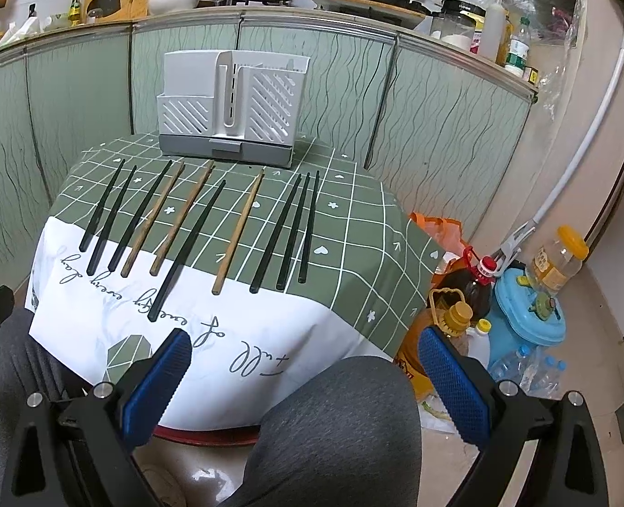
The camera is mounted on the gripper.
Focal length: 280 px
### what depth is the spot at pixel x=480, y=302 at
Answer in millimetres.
588 mm

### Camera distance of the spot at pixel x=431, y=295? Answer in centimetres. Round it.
49 cm

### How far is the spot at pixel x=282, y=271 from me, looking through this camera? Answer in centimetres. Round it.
28 cm

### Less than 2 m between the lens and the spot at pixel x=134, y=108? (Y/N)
Y

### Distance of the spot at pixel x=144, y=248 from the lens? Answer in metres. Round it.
0.27 m

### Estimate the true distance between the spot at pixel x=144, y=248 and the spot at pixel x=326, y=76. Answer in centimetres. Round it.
68 cm

